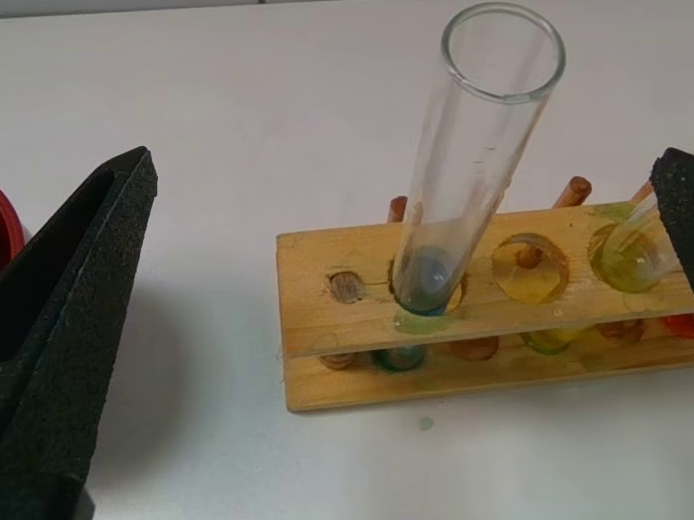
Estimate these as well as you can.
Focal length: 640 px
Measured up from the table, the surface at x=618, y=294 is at 8.9 centimeters.
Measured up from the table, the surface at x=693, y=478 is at 0.0 centimeters.
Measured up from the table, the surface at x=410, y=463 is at 0.0 centimeters.
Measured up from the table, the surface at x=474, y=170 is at 16.3 centimeters.
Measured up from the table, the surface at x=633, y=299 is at 8.9 centimeters.
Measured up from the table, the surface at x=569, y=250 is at 9.0 centimeters.
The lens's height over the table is 25.7 centimeters.
